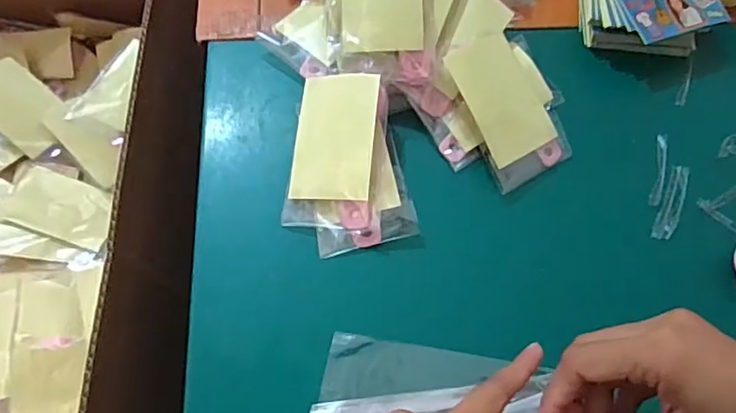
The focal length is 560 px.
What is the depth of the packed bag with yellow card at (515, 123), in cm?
43.0
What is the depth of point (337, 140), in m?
0.395
